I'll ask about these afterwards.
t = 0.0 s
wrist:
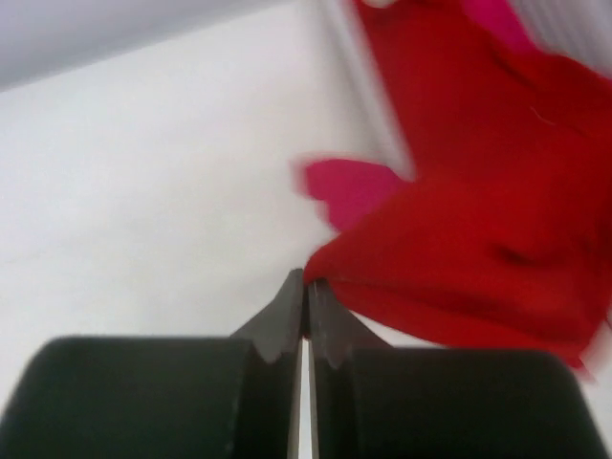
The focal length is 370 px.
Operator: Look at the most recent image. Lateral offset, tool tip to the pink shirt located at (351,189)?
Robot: I need to move sideways to line up with the pink shirt located at (351,189), and the move is 5.6 centimeters to the right.
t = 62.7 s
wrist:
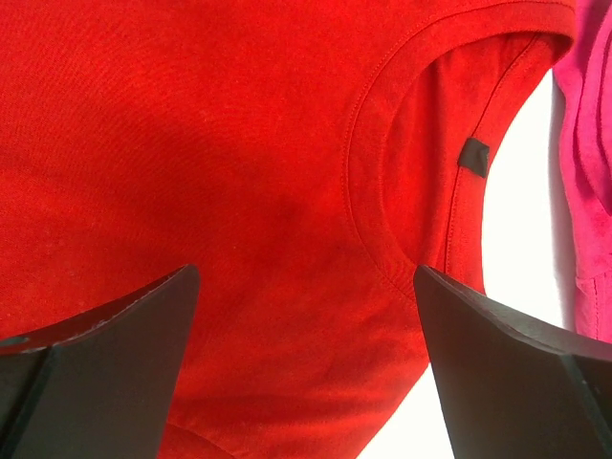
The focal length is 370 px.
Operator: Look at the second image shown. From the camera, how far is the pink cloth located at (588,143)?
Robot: The distance between the lens and the pink cloth located at (588,143) is 21.3 centimeters.
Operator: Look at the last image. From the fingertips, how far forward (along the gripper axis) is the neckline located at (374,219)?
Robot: The gripper's remaining advance to be level with the neckline located at (374,219) is 4.3 centimeters.
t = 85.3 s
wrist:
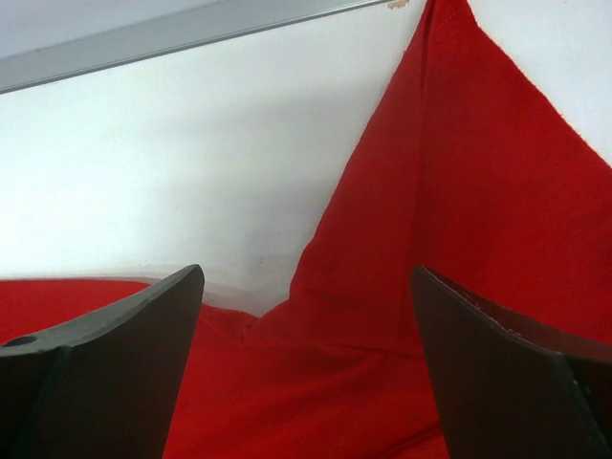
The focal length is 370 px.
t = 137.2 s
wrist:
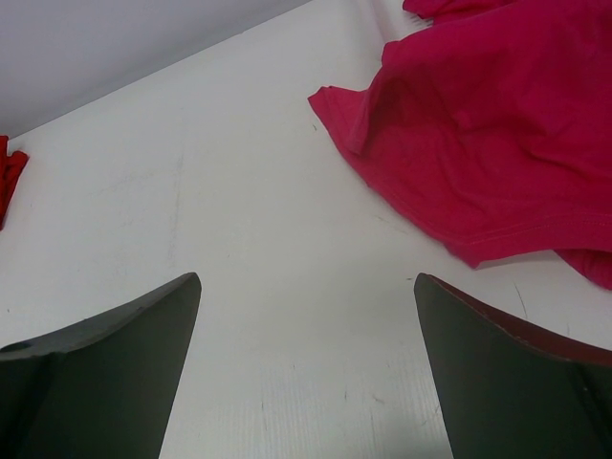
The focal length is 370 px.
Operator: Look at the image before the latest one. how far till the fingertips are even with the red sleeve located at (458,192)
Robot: The axial distance from the jaws to the red sleeve located at (458,192) is 4.1 centimeters.
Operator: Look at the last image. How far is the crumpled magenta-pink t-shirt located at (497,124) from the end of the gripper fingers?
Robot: Straight-line range from the fingertips to the crumpled magenta-pink t-shirt located at (497,124): 30.2 centimeters.
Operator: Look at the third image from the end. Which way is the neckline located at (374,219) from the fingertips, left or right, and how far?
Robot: Measured left/right from the fingertips, the neckline located at (374,219) sits 3.5 centimeters to the right.
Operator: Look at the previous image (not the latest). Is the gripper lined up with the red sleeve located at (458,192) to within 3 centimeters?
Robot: no
